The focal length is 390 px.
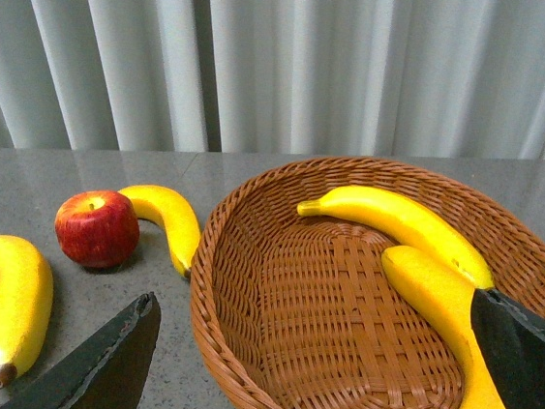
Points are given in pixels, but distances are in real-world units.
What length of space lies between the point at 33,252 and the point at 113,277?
7.0 cm

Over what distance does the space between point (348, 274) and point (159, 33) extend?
0.476 meters

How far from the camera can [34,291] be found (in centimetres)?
28.9

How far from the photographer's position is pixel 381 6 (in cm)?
54.1

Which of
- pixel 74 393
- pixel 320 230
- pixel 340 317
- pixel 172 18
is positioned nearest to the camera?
pixel 74 393

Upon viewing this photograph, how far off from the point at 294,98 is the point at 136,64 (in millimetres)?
252

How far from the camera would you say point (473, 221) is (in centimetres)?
34.9

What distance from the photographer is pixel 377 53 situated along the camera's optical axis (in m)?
0.572

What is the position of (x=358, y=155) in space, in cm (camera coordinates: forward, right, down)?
(65.8, 14.7, -8.4)

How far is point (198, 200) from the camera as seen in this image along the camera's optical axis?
1.597ft

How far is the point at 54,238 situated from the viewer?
41.1 centimetres

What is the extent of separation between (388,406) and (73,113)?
62.0 cm

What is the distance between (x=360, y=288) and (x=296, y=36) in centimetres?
39.1

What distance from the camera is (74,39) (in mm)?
584

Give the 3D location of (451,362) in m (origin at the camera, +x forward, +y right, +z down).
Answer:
(0.259, 0.122, 0.108)

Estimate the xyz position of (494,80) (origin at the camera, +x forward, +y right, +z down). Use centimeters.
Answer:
(59.5, 34.3, -19.1)

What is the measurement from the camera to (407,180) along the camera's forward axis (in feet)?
1.320

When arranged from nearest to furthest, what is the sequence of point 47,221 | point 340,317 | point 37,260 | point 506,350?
point 506,350, point 340,317, point 37,260, point 47,221

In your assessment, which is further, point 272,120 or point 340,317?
point 272,120

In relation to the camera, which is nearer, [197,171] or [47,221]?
[47,221]

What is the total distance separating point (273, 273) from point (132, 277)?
131 mm

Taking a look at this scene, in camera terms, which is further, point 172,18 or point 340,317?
point 172,18

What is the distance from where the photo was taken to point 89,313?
313mm
